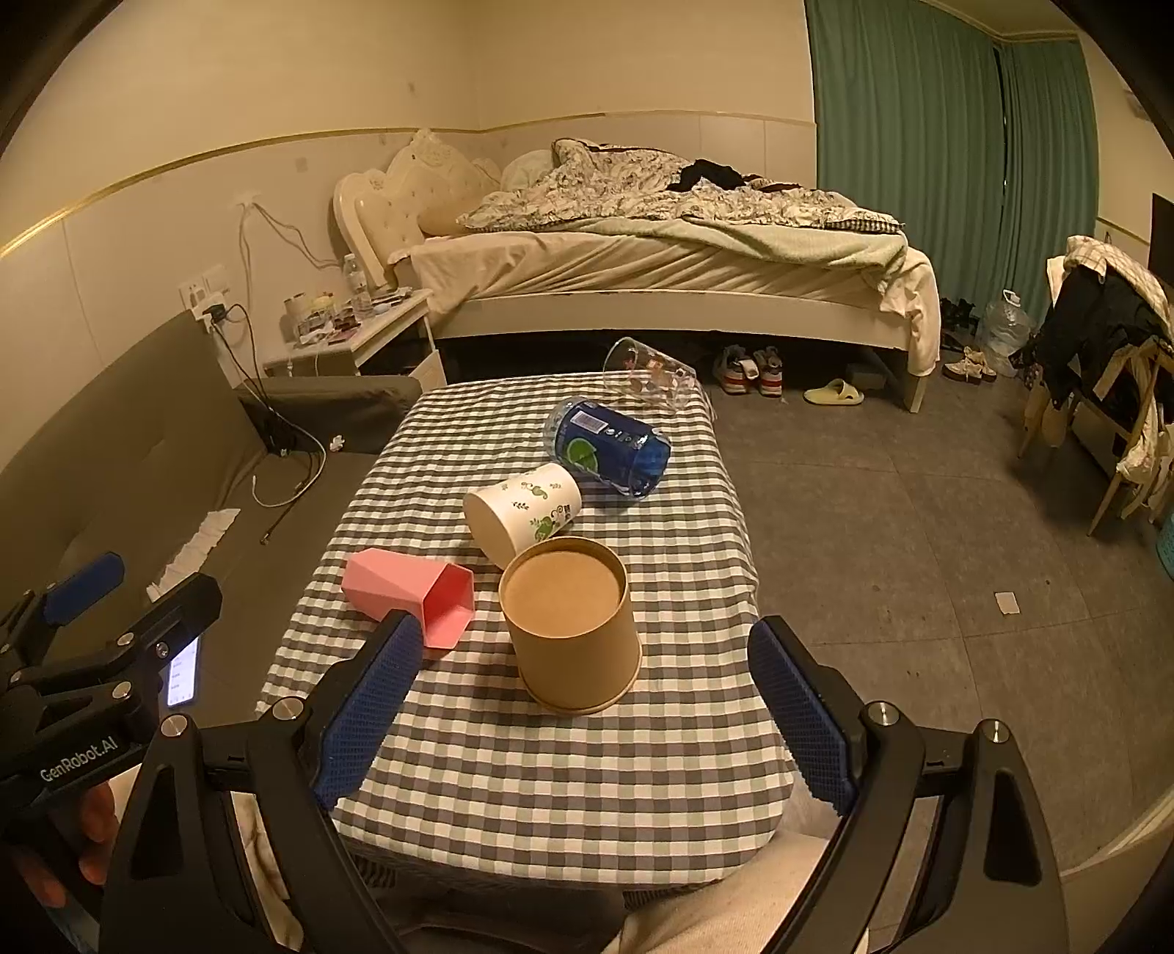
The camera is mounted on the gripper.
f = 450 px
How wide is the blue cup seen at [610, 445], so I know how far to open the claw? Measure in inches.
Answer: 2.7
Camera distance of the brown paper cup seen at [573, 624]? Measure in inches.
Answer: 9.3
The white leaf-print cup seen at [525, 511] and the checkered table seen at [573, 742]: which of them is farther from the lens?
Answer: white leaf-print cup
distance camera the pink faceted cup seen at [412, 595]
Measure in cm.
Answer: 28.3
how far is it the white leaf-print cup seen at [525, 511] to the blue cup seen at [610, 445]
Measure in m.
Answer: 0.101
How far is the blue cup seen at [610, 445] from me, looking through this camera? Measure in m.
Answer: 0.395
